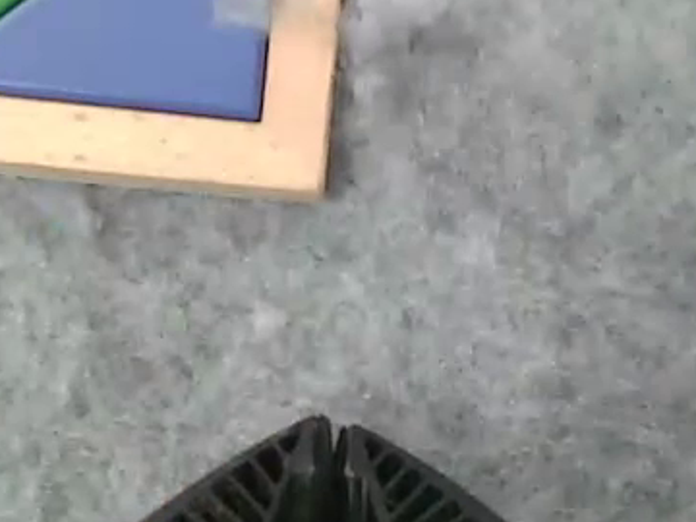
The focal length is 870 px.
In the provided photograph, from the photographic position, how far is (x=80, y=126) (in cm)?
13.0

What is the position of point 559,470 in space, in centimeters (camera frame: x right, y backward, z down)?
(3.3, -13.4, 3.3)

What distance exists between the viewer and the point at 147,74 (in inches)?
5.16

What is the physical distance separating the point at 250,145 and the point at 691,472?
8.5 centimetres

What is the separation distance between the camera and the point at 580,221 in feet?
0.456

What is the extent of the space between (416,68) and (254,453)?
2.59 inches

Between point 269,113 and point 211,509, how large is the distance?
5.8 cm

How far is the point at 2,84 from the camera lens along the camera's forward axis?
13.0 cm

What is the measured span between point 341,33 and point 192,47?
22 millimetres

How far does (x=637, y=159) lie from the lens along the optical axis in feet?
0.461

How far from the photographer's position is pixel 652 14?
144 mm

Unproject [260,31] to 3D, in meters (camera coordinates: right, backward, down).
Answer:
(-0.013, -0.133, -0.034)

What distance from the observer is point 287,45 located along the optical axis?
13.3 centimetres

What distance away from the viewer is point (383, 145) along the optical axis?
0.458 feet

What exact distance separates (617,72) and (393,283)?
0.166 ft

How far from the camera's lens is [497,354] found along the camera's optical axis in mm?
136

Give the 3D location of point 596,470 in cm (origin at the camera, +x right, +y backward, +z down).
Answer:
(3.9, -13.4, 3.3)

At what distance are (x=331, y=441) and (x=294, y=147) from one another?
0.045 meters
